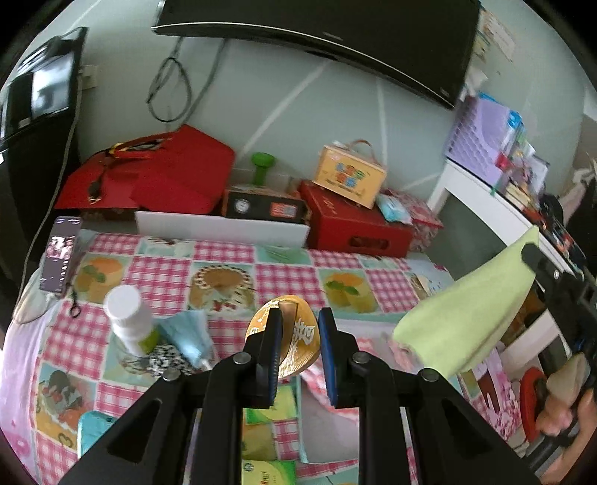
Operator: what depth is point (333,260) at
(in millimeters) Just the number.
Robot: 506
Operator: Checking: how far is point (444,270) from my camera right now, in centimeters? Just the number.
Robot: 61.6
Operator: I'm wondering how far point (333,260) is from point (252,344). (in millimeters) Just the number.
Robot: 425
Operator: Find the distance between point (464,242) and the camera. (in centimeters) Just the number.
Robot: 113.8
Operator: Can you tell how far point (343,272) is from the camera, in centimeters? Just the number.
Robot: 48.4
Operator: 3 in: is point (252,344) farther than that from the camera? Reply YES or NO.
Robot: YES
